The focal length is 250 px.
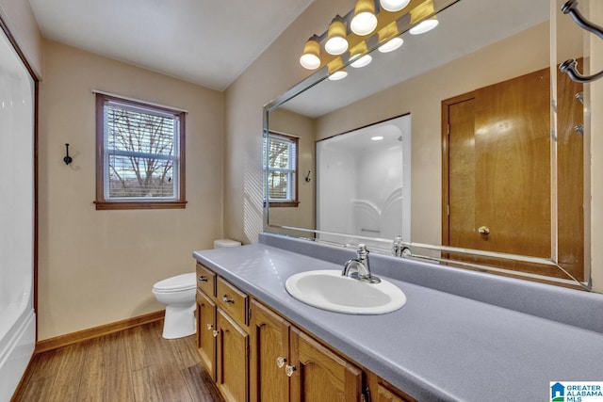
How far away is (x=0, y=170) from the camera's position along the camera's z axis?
1.62m

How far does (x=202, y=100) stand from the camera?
8.94ft

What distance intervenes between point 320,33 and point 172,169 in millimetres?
1908

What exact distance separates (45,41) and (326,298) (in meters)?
2.79

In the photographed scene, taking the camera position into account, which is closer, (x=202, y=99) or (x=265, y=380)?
(x=265, y=380)

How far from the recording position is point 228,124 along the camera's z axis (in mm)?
2758

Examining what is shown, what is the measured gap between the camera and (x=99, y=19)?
1.75m

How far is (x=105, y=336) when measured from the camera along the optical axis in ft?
7.06

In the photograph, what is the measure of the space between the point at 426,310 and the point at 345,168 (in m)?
0.89

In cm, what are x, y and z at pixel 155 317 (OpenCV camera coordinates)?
(-141, 113, 243)

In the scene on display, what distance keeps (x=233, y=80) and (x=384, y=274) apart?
2424 mm

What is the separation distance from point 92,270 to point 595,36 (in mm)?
3148

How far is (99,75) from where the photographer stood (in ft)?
7.09

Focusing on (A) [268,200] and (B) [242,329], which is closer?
(B) [242,329]

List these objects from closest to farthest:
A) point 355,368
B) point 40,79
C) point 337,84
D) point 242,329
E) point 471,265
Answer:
point 355,368 < point 471,265 < point 242,329 < point 337,84 < point 40,79

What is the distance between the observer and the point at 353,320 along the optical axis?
72 centimetres

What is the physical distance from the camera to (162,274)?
2471 millimetres

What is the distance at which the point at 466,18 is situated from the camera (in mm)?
963

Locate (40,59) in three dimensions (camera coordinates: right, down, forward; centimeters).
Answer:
(-193, -104, 185)

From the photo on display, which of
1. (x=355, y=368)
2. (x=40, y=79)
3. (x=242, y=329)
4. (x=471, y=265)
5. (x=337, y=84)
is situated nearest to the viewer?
(x=355, y=368)

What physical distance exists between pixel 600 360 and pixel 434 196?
65 centimetres

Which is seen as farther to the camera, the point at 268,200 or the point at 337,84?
the point at 268,200

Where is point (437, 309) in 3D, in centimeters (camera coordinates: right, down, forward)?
(43, 34, 79)
